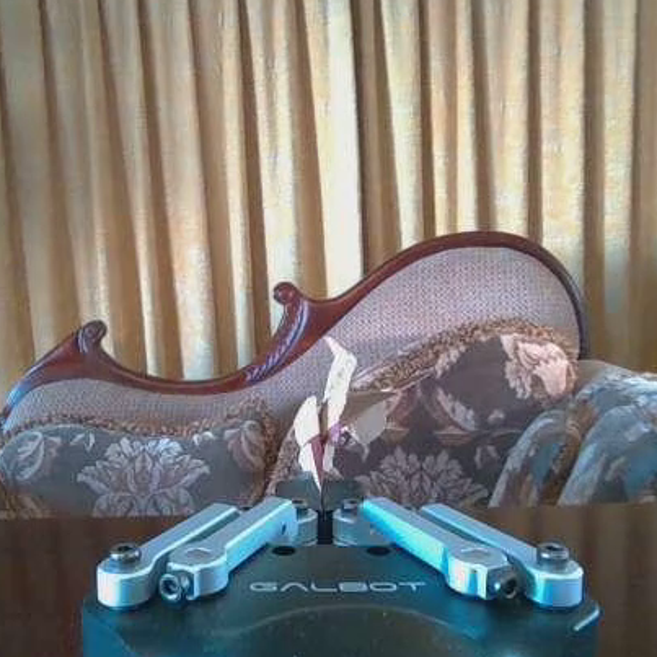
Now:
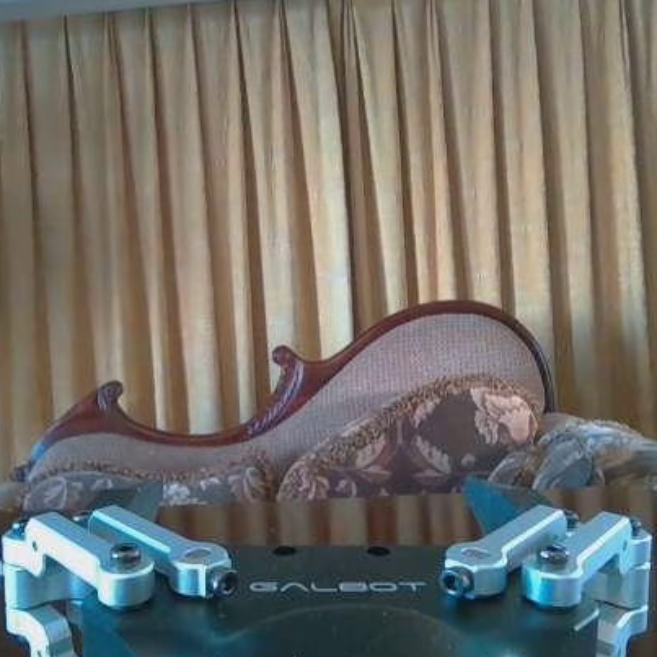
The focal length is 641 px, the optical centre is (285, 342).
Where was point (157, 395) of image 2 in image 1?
[147, 334]
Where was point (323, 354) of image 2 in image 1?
[330, 292]
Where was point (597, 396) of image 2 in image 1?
[627, 339]
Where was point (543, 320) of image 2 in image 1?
[574, 253]
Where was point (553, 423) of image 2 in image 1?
[591, 373]
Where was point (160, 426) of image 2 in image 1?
[151, 370]
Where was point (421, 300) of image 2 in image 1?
[439, 231]
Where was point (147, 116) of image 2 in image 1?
[129, 12]
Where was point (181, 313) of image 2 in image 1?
[172, 243]
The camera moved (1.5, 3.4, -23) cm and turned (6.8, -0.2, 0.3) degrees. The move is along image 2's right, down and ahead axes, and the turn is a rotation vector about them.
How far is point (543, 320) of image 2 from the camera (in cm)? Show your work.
In image 1: (574, 253)
Lens distortion: small
With the camera's turn undone = (574, 253) rotated by (-6.8, 0.2, -0.3) degrees = (574, 328)
Disparity in x = 574 - 543 = 31 px
Pixels from centre = 574 - 285 = 289 px
Depth = (focal length × move right - pixels from centre × move ahead) / disparity = (641 × 1.5 - 289 × (-23)) / 31 = (961.5 - (-6647)) / 31 = 7608.5 / 31 = 245.4 cm
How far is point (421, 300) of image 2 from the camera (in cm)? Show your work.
In image 1: (439, 231)
Lens distortion: small
With the camera's turn undone = (439, 231) rotated by (-6.8, 0.2, -0.3) degrees = (439, 307)
Disparity in x = 439 - 421 = 18 px
Pixels from centre = 439 - 285 = 154 px
Depth = (focal length × move right - pixels from centre × move ahead) / disparity = (641 × 1.5 - 154 × (-23)) / 18 = (961.5 - (-3542)) / 18 = 4503.5 / 18 = 250.2 cm
